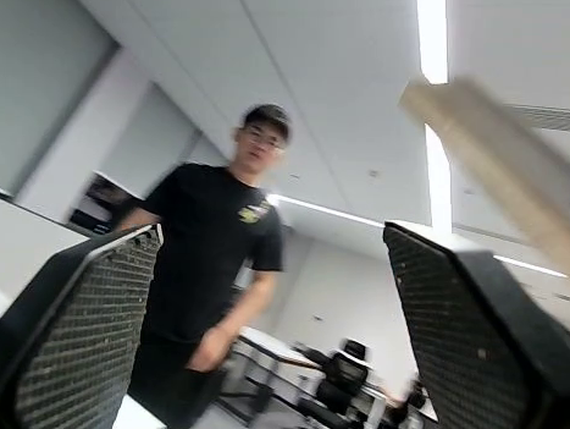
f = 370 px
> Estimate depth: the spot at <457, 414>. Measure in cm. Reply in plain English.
Roughly 7.0 cm from the viewpoint.
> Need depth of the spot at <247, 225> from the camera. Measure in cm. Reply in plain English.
It's roughly 115.8 cm from the lens.
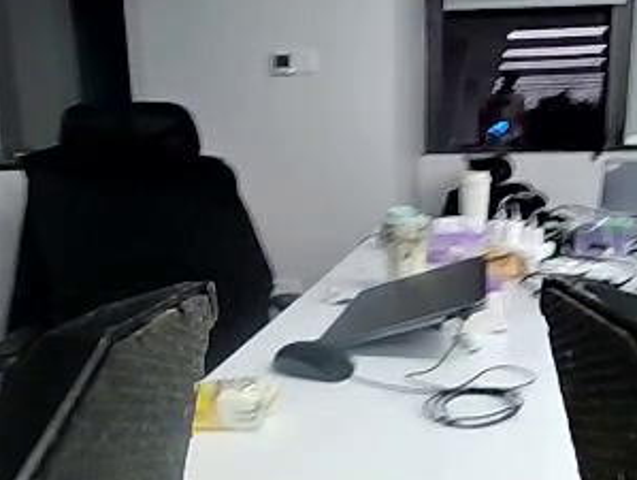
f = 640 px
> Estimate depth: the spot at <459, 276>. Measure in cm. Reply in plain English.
Roughly 96.6 cm from the viewpoint.
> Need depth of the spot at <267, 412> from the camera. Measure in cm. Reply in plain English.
It's roughly 63.4 cm from the lens.
